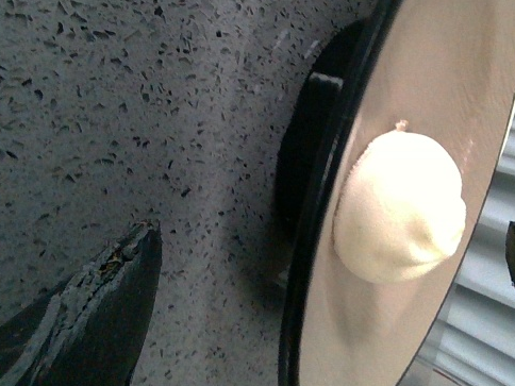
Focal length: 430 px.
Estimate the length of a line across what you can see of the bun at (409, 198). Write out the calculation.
Physical span ≈ 5.4 cm
Edge pixels: (361, 277), (442, 147)
Apparent span = √((442 - 361)² + (277 - 147)²) = 153 px
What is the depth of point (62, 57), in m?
0.084
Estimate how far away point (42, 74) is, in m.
0.082
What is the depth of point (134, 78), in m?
0.098
